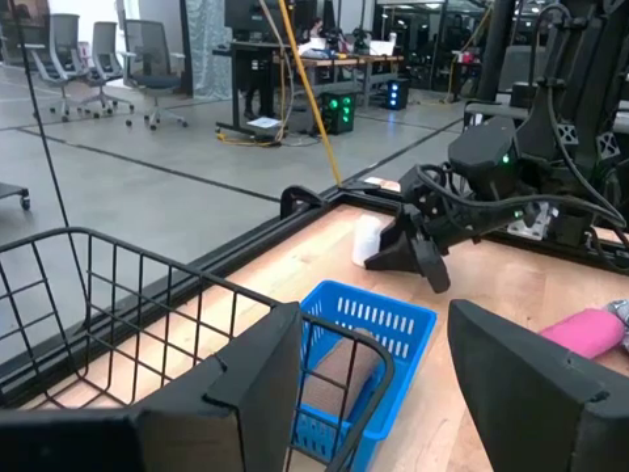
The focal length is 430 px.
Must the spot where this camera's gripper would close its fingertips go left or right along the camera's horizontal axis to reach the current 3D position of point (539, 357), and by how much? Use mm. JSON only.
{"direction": "right", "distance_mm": 22}

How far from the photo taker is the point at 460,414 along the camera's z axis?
334 millimetres

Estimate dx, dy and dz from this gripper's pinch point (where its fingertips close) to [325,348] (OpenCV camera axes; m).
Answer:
(-0.005, 0.084, 0.286)

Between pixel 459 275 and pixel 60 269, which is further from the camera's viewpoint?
pixel 60 269

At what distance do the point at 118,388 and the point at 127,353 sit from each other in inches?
1.70

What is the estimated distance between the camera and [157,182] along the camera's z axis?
129.58 inches

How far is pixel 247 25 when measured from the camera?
14.283 ft

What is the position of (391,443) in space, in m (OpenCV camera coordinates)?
(0.057, 0.154, 0.309)

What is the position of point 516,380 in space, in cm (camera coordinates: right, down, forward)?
(3.5, 2.5, 7.1)

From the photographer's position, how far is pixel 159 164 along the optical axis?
3692mm

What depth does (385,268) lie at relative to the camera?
0.53 meters

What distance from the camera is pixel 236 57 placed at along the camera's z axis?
14.449 feet

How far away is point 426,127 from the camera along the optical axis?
16.789 feet

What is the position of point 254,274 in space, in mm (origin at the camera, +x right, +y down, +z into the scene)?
(-71, 47, 518)

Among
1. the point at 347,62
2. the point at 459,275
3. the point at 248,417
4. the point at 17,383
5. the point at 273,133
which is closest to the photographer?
the point at 248,417

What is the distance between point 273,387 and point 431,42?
607.4 centimetres

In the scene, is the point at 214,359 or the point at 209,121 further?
the point at 209,121

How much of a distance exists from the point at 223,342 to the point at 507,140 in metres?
0.34

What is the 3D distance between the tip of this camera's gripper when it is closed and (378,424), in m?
0.21

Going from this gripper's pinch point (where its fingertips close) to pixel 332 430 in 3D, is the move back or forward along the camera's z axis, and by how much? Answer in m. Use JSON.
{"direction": "forward", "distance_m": 0.154}

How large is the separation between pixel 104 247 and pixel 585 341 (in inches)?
93.54

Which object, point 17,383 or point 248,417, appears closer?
point 248,417

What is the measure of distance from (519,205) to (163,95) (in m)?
5.93

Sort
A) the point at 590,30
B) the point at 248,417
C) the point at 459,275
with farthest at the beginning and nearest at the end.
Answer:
the point at 459,275 > the point at 590,30 > the point at 248,417

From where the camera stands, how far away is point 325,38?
16.073ft

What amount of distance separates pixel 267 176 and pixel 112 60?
9.663ft

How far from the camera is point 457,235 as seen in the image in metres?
0.50
